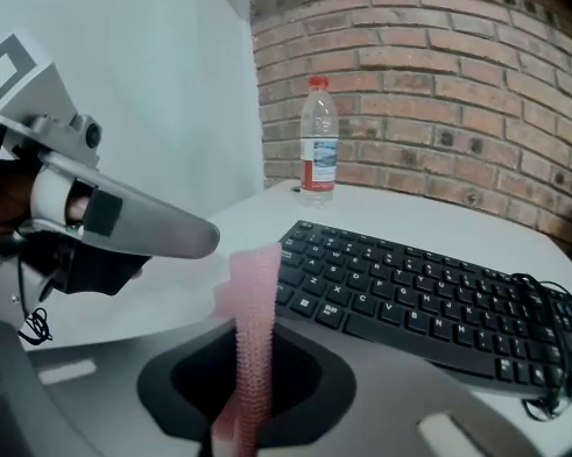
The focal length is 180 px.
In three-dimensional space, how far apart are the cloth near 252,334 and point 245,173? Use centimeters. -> 52.6
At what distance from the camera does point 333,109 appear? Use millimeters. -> 260
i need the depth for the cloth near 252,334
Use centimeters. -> 7.3
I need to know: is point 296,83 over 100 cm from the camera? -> No
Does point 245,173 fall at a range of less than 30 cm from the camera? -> No
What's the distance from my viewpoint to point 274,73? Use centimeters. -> 42.3
